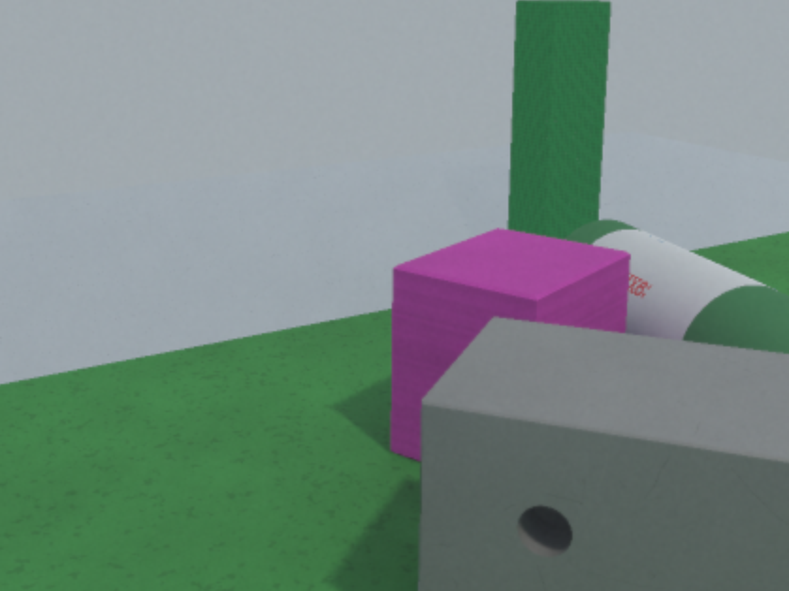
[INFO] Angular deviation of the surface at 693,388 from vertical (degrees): 90 deg
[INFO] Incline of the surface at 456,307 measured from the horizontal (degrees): 90 deg
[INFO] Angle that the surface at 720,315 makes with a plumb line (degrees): 50 deg
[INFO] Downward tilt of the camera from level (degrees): 18 deg
